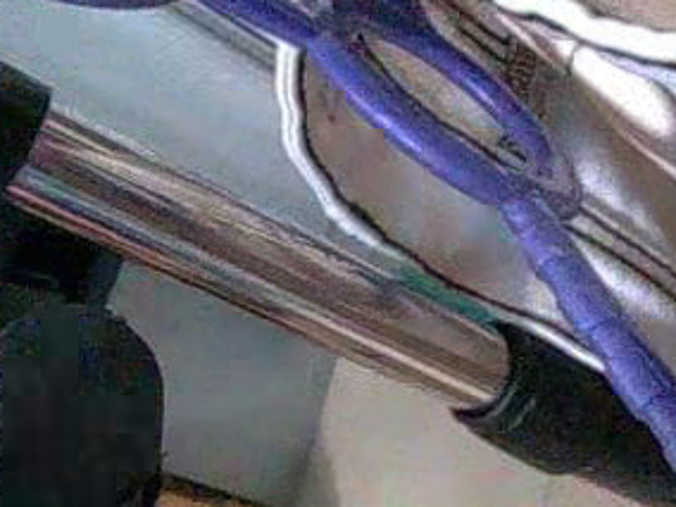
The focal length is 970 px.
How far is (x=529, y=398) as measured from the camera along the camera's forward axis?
0.802 feet

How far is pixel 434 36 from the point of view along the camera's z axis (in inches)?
5.77

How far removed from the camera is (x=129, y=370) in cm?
9.6

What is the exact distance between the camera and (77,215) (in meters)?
0.193

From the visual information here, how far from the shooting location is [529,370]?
0.243 metres

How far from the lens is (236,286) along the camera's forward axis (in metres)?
0.207

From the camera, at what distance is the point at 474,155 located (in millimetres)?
141

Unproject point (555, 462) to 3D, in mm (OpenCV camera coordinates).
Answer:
(60, 57, 264)

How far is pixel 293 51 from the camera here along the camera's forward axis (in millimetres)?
152

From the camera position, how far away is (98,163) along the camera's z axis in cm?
19.2
